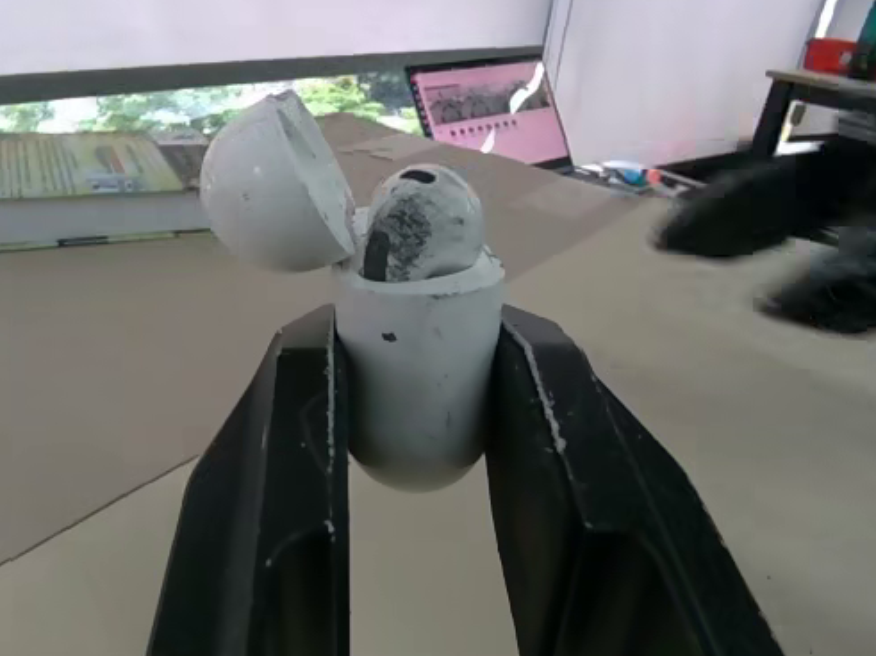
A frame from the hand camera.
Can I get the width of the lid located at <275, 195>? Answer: 1.7 centimeters.
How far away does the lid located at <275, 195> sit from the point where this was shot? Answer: 7.7 centimeters.
